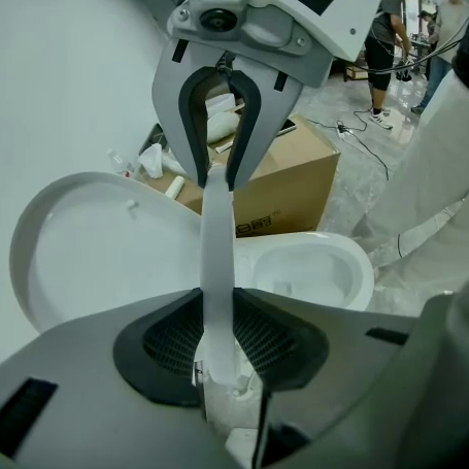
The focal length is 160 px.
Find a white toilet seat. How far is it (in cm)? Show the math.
Pixel: (216, 260)
Endpoints: (200, 277), (234, 275)
Span in the image = √((234 - 200)² + (277 - 275)²) = 34 px
Physical span ≈ 2.5 cm
Depth = focal length × physical span / span in the image = 160 × 2.5 / 34 = 11.8 cm
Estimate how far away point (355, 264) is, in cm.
39.9
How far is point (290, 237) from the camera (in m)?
0.50
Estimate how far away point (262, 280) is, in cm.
61.8
